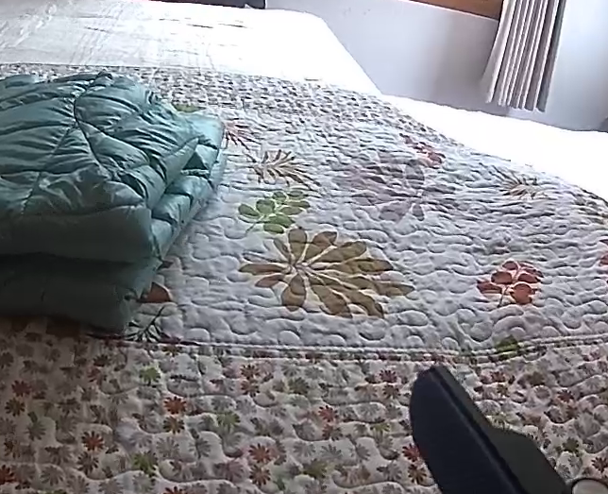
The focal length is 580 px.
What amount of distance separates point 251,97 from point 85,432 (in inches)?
24.68

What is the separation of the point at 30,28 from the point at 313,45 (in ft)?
2.04

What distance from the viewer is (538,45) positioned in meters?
2.32

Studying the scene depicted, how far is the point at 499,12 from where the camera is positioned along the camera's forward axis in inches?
93.57

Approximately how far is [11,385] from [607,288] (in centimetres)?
54.2

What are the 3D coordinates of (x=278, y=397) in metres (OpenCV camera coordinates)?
(-0.014, 0.099, 0.376)

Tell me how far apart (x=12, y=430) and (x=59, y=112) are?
0.26 meters

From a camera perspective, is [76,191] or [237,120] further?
[237,120]

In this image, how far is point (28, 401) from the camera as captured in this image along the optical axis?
32.5 centimetres

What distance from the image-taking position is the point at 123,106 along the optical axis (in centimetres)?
47.2

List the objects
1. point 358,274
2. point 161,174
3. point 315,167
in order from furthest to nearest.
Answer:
point 315,167 > point 358,274 > point 161,174

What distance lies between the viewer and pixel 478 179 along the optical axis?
74.2 centimetres

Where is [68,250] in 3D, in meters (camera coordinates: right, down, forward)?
(-0.150, 0.003, 0.351)

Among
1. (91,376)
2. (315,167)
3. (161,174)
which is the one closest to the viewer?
(91,376)

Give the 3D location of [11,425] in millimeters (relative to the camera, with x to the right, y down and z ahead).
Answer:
(-171, 112, 307)

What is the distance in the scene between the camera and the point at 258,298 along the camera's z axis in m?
0.46

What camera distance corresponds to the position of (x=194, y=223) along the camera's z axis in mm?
539

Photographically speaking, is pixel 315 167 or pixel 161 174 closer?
pixel 161 174

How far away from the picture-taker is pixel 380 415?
381 millimetres

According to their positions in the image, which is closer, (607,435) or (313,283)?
(607,435)

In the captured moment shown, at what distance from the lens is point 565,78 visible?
2508 millimetres

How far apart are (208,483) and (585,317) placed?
375 millimetres

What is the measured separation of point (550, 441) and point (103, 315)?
1.099ft
